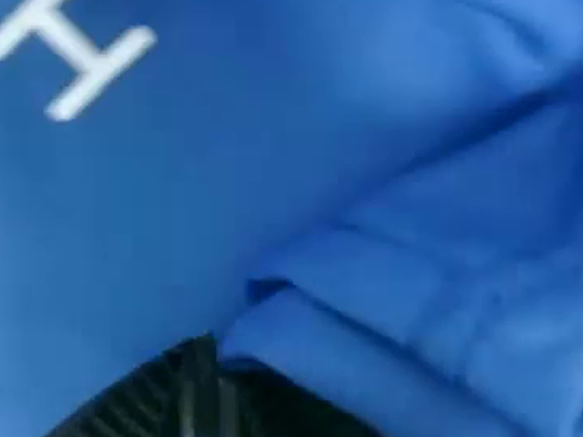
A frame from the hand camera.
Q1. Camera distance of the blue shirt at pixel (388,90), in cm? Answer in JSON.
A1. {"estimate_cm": 12.3}

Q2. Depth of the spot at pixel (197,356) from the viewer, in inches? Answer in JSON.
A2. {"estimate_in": 4.9}

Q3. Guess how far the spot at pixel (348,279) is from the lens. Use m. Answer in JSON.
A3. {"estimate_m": 0.119}

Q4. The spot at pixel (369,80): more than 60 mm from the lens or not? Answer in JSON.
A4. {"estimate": true}

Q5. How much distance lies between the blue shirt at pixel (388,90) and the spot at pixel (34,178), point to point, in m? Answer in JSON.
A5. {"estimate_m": 0.065}

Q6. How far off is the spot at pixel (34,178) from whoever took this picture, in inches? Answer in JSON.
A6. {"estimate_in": 5.1}

